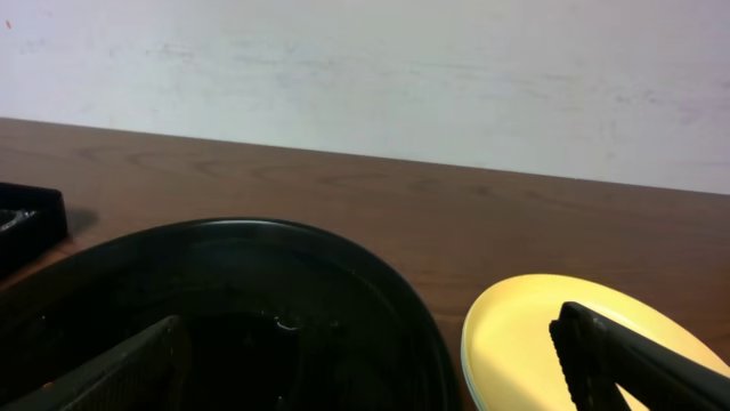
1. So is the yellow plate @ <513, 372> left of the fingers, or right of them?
right
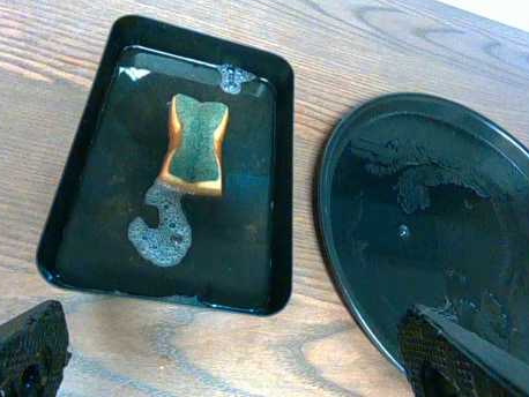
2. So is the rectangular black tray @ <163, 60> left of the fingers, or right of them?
left
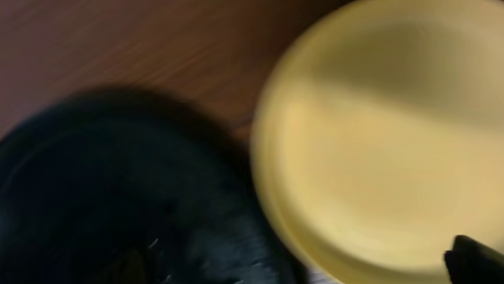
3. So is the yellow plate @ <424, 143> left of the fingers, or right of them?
right
